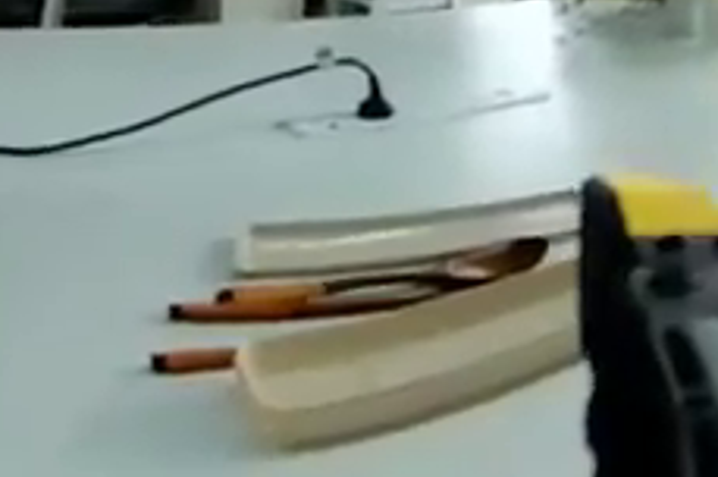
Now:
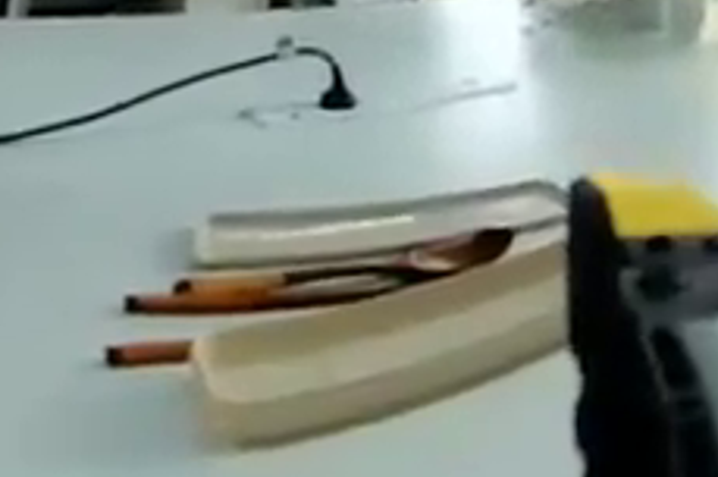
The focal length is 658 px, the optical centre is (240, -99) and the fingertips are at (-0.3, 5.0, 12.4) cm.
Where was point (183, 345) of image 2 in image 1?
[227, 352]
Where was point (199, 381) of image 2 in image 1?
[243, 387]
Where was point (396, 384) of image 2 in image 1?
[437, 388]
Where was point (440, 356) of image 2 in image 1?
[481, 361]
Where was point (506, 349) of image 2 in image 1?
[544, 355]
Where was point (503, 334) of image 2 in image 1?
[540, 339]
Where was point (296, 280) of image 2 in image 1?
[335, 289]
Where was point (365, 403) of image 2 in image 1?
[407, 407]
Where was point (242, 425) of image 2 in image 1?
[289, 428]
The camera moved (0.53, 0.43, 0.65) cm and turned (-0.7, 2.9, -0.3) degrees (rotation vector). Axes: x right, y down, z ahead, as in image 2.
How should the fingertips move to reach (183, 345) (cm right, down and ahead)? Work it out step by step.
Match in image 1: (227, 352)
Lens distortion: too large to triangulate
Depth ≈ 24.0 cm
Right of the camera ≈ -2.5 cm
Down from the camera ≈ 19.5 cm
Offset = (right, down, depth) − fingertips = (-2.5, 19.5, 24.0) − (-0.3, 5.0, 12.4) = (-2.2, 14.5, 11.6) cm
Would the fingertips close on that exact spot? no
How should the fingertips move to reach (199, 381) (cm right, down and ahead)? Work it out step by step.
Match in image 1: (243, 387)
Lens distortion: too large to triangulate
Depth ≈ 20.1 cm
Right of the camera ≈ -1.6 cm
Down from the camera ≈ 18.3 cm
Offset = (right, down, depth) − fingertips = (-1.6, 18.3, 20.1) − (-0.3, 5.0, 12.4) = (-1.3, 13.3, 7.7) cm
Would the fingertips close on that exact spot? no
